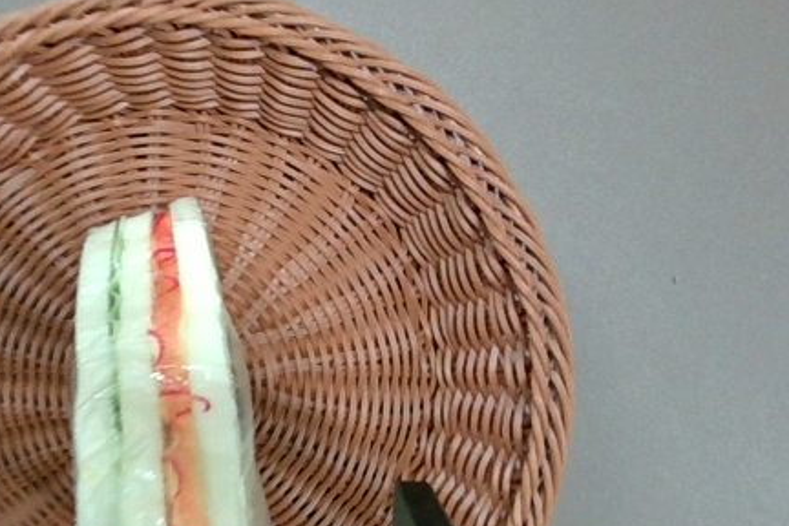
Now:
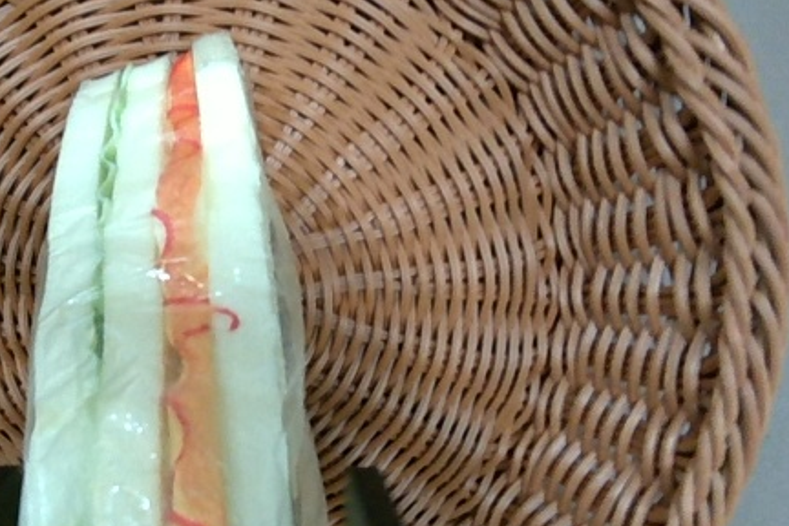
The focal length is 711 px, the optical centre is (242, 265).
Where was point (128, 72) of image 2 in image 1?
[123, 223]
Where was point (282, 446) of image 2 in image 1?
[240, 485]
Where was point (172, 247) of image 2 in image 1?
[164, 357]
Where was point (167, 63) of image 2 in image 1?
[151, 217]
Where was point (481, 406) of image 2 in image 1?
[385, 453]
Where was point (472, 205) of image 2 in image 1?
[370, 308]
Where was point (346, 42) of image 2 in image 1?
[277, 196]
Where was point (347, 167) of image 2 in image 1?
[281, 285]
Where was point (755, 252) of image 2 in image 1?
[548, 345]
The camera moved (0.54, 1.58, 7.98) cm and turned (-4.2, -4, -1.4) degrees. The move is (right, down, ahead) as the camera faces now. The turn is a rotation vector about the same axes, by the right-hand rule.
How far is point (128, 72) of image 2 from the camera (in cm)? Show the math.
In image 1: (123, 223)
Lens distortion: small
Corrected for the turn = (123, 223) rotated by (4.2, 4, 1.4) degrees = (175, 169)
Shift in y = 169 − 72 = 97 px
Pixels from centre = 169 − 265 = -96 px
Depth = (focal length × move down − pixels from centre × move ahead) ÷ shift = (711 × 1.58 − (-96) × 7.98) ÷ 97 = (1123.38 − (-766.08)) ÷ 97 = 1889.46 ÷ 97 = 19.5 cm
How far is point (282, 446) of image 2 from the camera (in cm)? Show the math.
In image 1: (240, 485)
Lens distortion: small
Corrected for the turn = (240, 485) rotated by (4.2, 4, 1.4) degrees = (285, 430)
Shift in y = 430 − 446 = -16 px
Pixels from centre = 430 − 265 = 165 px
Depth = (focal length × move down − pixels from centre × move ahead) ÷ shift = (711 × 1.58 − 165 × 7.98) ÷ (-16) = (1123.38 − 1316.7) ÷ (-16) = -193.32 ÷ (-16) = 12.1 cm
